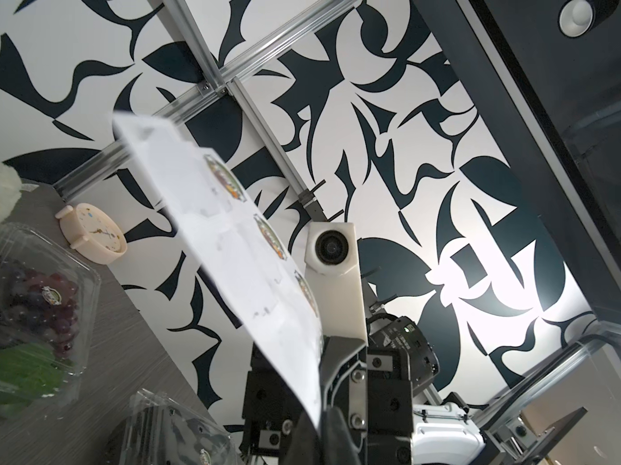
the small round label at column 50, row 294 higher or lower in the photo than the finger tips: higher
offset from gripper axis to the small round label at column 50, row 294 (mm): 324 left, 114 down
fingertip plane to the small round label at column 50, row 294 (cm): 24
